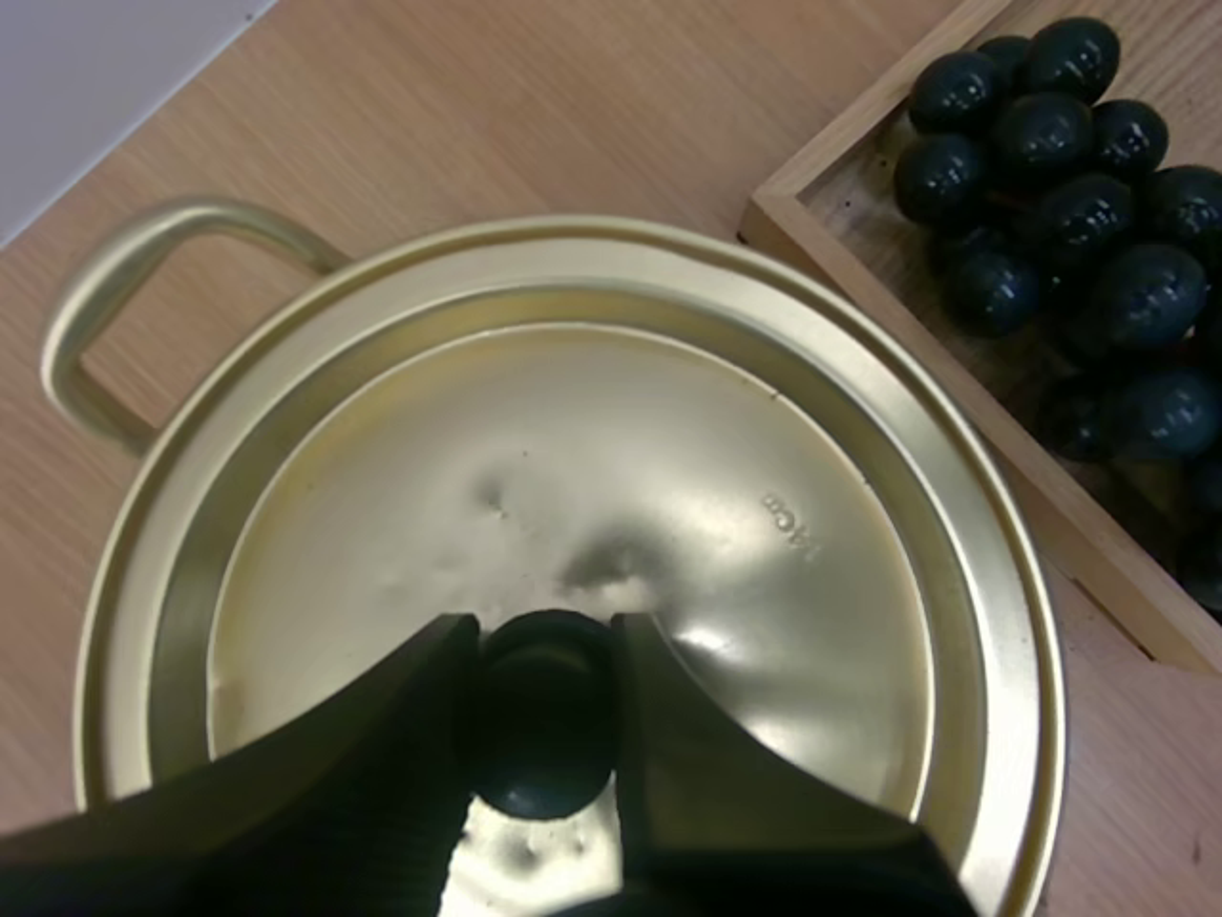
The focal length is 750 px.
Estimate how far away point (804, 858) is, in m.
0.048
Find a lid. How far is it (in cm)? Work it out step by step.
Location: (600, 419)
Edge pixels: (137, 485), (1044, 595)
Size in the image = √((1044 − 137)² + (595 − 485)²) = 914 px
Physical size ≈ 16.2 cm
Depth = focal length × physical size / size in the image = 750 × 16.2 / 914 = 13.3 cm
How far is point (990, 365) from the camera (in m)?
0.194
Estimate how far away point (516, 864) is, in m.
0.129
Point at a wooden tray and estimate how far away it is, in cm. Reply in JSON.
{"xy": [825, 218], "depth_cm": 19.8}
